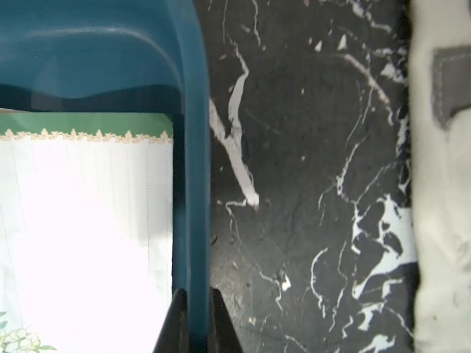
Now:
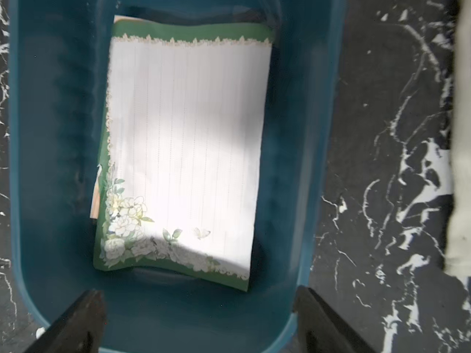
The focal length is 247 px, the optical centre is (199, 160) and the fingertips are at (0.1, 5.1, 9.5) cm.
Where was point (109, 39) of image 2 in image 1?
out of view
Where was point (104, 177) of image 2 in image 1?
out of view
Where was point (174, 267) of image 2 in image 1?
out of view
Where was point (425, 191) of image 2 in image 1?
[384, 260]
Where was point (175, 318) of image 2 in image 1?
out of view
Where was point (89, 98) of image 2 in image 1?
out of view
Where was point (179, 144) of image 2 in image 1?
[68, 260]
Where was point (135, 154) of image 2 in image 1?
[14, 278]
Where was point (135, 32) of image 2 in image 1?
out of view
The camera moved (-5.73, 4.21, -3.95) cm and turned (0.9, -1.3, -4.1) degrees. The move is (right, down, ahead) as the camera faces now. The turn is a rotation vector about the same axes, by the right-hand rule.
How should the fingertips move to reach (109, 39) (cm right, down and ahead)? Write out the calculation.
Match in image 1: out of view, so can't triangulate
Depth: about 18.2 cm
Right of the camera: about -6.7 cm
Down from the camera: about -8.3 cm
Offset = (right, down, depth) - fingertips = (-6.7, -8.3, 18.2) - (0.1, 5.1, 9.5) = (-6.8, -13.4, 8.7) cm
Between the fingers? no
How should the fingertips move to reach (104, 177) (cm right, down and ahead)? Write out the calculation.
Match in image 1: out of view, so can't triangulate
Depth: about 18.4 cm
Right of the camera = (x - centre x) * depth / focal length = (104 - 199) * 18.4 / 247 = -7.1 cm
Down from the camera = (y - centre y) * depth / focal length = (177 - 160) * 18.4 / 247 = 1.3 cm
Offset = (right, down, depth) - fingertips = (-7.1, 1.3, 18.4) - (0.1, 5.1, 9.5) = (-7.2, -3.8, 8.9) cm
Between the fingers? no
